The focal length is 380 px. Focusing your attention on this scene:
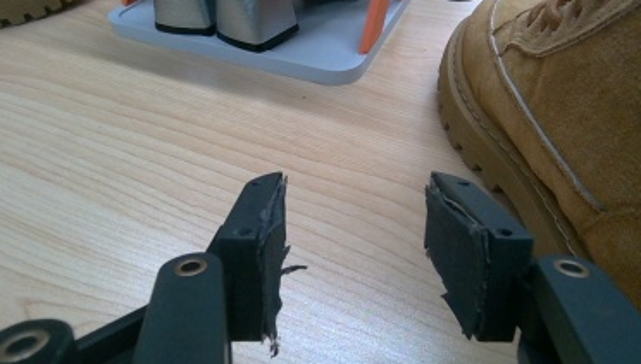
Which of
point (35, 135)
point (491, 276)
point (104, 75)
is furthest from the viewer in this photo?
point (104, 75)

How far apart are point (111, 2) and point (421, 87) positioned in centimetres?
32.6

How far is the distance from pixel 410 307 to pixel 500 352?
0.04 metres

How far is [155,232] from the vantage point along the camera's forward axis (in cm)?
19.4

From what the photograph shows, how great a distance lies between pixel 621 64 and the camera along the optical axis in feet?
0.34

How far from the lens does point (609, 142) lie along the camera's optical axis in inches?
4.33

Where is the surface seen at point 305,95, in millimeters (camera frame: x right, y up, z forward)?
(-10, 62, 268)

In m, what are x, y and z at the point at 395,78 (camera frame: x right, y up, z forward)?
(0.056, 0.078, 0.280)

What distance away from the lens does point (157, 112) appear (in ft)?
0.85

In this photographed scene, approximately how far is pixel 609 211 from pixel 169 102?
0.26 m

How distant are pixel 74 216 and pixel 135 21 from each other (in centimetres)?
20.8

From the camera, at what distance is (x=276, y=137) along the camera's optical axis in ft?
0.79

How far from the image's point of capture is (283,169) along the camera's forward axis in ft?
0.72

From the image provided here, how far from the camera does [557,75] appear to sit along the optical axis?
13.1 centimetres

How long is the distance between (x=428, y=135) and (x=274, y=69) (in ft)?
0.41

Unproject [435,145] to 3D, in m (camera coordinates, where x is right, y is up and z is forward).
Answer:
(0.071, 0.023, 0.232)

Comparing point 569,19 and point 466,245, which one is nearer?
point 466,245

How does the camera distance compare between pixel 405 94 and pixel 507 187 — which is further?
pixel 405 94

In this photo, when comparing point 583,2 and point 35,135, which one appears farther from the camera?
point 35,135

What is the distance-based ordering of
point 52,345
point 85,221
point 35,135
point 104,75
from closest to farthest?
1. point 52,345
2. point 85,221
3. point 35,135
4. point 104,75

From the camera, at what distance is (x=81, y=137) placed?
24.3cm

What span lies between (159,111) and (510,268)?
0.25 meters

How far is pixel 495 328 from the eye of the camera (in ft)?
0.25
